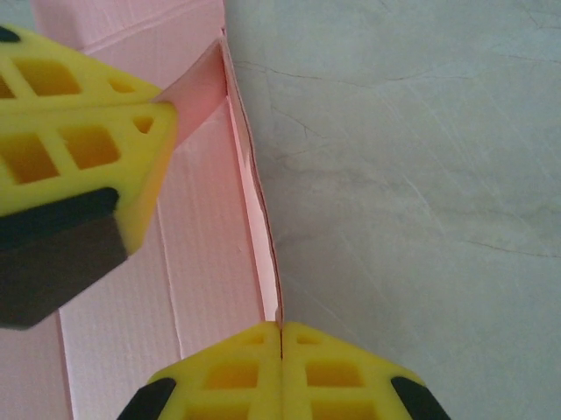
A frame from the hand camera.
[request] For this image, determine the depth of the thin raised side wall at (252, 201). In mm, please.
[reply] 146 mm, roughly.
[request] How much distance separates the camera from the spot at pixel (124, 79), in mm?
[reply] That's 87 mm.
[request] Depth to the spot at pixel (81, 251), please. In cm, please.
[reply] Approximately 6.7 cm.
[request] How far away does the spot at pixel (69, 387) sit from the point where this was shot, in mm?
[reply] About 154 mm.
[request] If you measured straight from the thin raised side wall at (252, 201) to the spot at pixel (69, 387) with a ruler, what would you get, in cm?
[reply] Close to 11.8 cm.
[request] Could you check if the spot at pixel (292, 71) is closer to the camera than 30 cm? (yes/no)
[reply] Yes.
